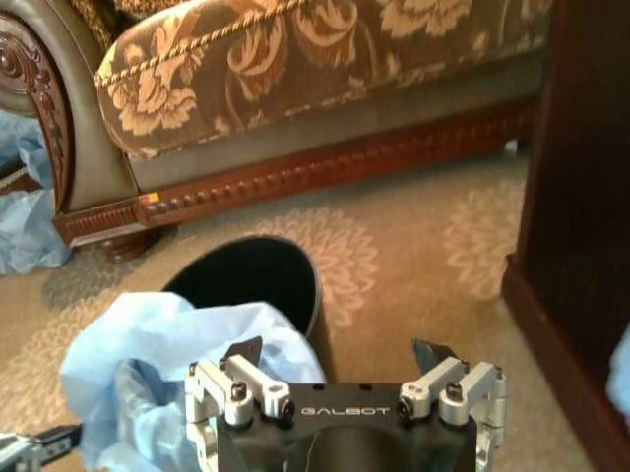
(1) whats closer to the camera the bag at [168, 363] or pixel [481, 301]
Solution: the bag at [168, 363]
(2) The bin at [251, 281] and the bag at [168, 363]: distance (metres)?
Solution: around 0.172 m
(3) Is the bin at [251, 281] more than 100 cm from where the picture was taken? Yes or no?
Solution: no
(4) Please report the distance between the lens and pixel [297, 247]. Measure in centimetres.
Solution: around 41.1 cm
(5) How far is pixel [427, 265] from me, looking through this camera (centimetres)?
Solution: around 72.8 cm
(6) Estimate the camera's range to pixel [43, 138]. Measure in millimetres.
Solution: around 812 mm
